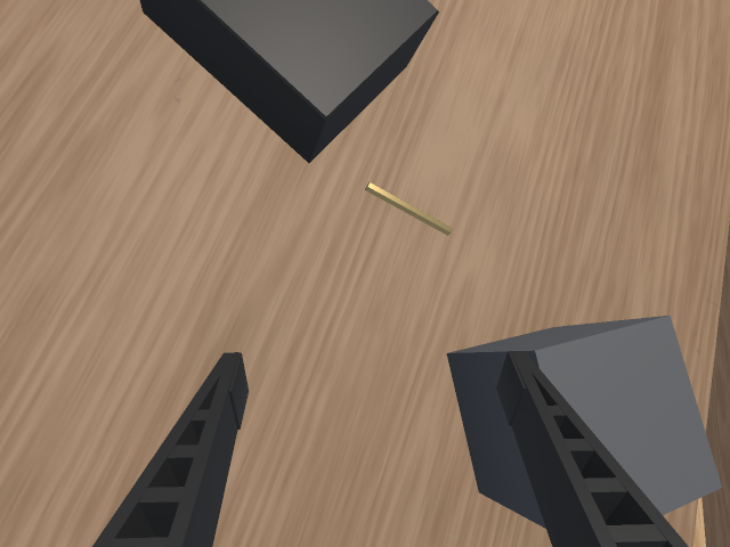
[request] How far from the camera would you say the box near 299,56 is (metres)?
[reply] 0.159 metres
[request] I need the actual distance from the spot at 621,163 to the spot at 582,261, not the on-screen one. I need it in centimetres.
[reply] 7.0 centimetres
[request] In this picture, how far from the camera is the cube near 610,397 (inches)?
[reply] 5.7 inches
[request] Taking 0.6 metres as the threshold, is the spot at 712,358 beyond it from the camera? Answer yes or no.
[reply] no
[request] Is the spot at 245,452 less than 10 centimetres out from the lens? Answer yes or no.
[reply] no
